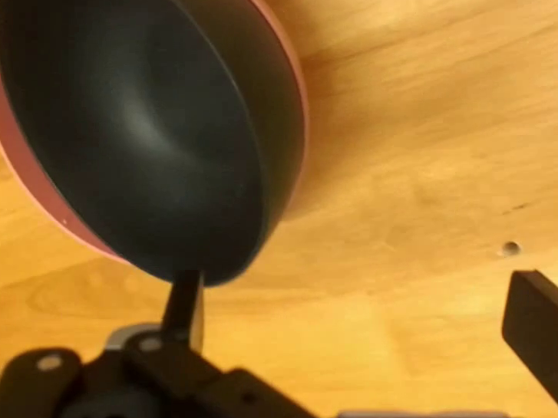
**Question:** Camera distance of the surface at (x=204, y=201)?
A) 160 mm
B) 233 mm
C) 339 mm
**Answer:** C

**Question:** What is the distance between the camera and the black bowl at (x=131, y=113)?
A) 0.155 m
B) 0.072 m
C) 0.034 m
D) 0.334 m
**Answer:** D

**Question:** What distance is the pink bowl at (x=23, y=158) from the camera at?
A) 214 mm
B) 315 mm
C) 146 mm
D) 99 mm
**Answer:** B

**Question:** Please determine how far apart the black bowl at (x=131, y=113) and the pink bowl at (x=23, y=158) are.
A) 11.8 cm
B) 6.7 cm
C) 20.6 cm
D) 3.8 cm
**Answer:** B

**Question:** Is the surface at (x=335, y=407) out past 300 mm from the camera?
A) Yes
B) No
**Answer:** A

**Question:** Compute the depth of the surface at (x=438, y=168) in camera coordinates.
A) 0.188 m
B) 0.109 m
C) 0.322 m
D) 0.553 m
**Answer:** C

